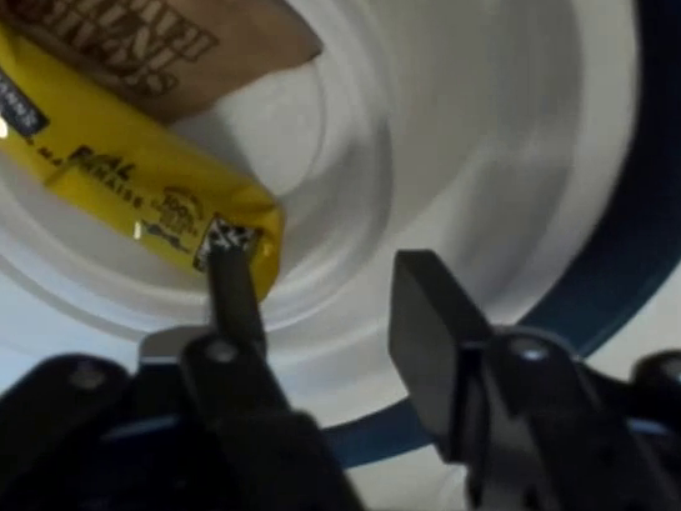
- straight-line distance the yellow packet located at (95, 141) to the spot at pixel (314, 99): 46 mm
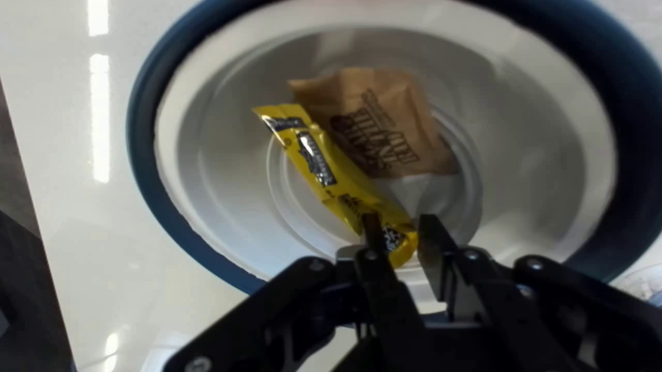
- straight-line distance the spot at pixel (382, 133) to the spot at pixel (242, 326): 75 mm
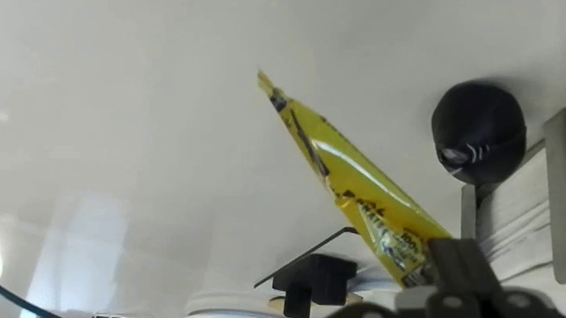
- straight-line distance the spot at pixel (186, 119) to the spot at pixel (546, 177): 264 mm
